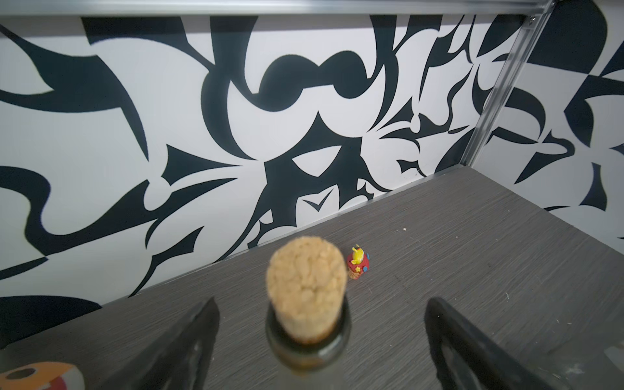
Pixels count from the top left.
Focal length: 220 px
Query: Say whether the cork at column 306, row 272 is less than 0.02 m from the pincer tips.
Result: nope
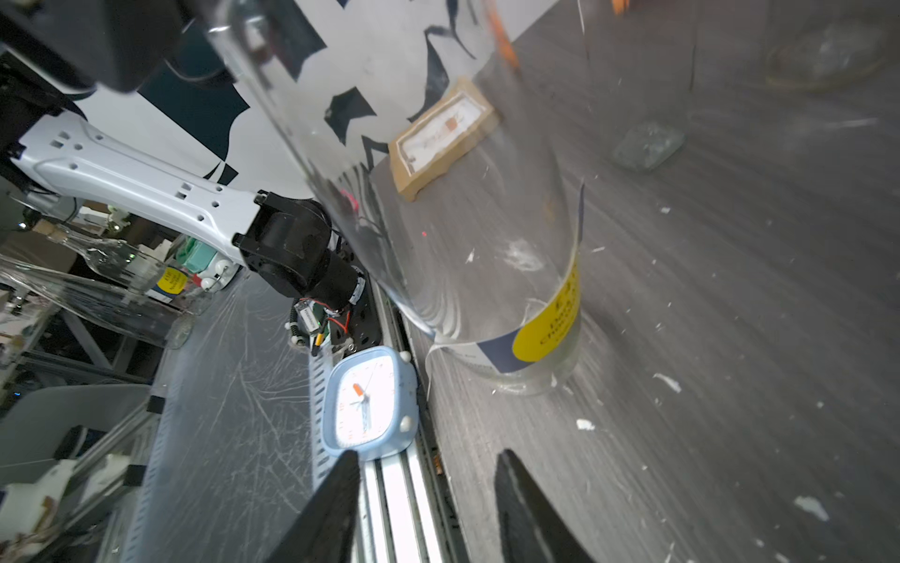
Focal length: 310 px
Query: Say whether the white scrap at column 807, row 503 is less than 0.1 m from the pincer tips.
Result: nope
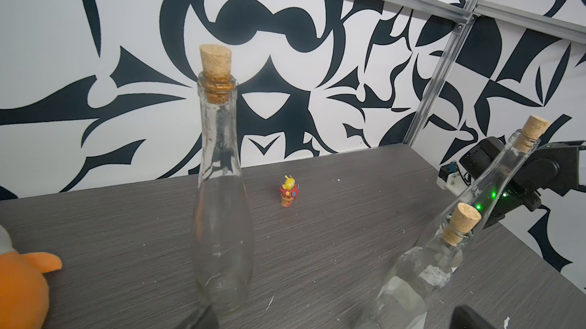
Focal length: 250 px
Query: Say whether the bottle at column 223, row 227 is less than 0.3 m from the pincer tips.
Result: yep
